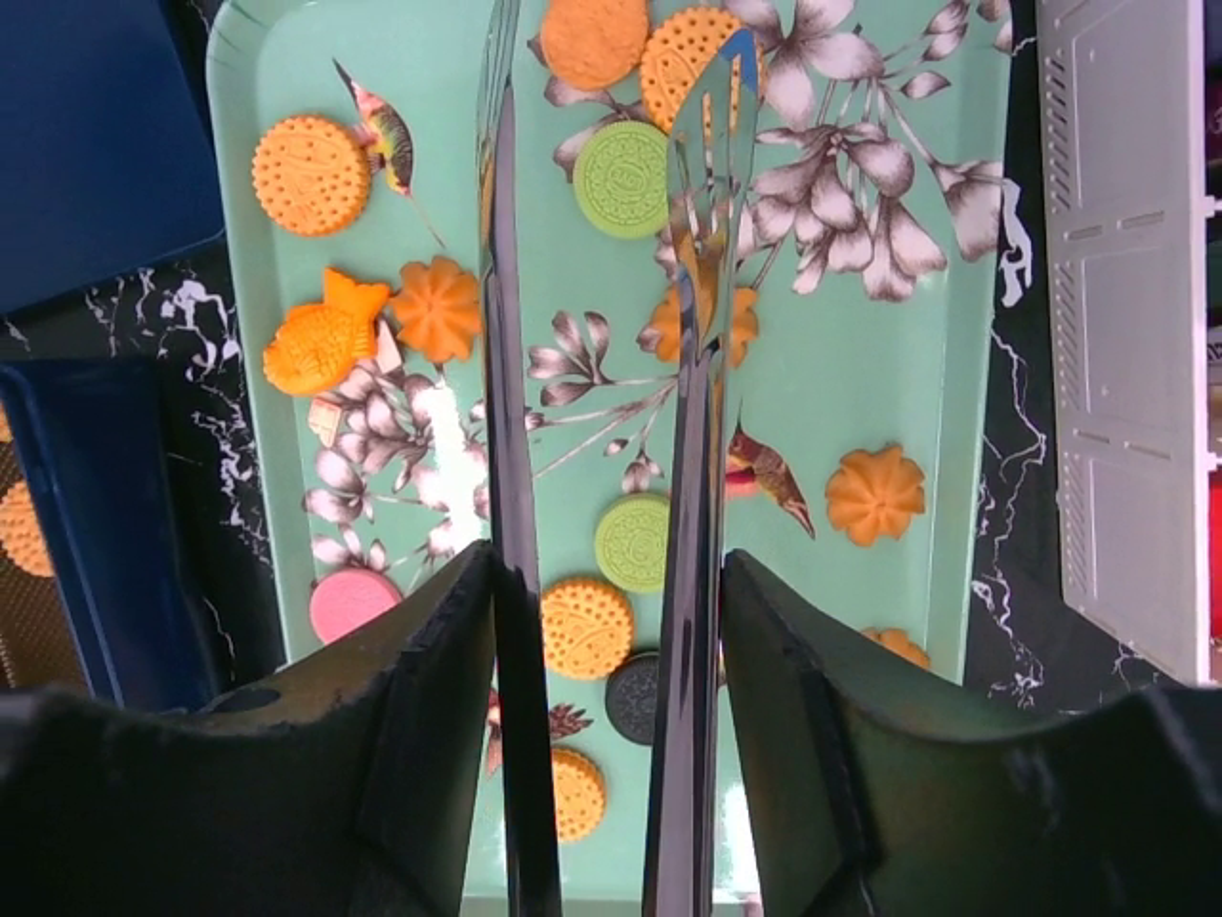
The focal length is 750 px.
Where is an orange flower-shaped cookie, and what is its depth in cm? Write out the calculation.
Pixel: (875, 491)
Endpoints: (828, 501), (923, 490)
Size in pixels = √((923 - 828)² + (501 - 490)²) = 96 px
Actual size ≈ 4.0 cm
Depth = focal length × actual size / size in pixels = 750 × 4.0 / 96 = 31.2 cm
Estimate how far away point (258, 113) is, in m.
0.31
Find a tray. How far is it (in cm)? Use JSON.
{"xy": [863, 362], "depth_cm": 31.2}
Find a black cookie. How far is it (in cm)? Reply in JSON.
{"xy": [634, 682], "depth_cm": 33.9}
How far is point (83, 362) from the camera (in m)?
0.31
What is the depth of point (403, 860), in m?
0.08
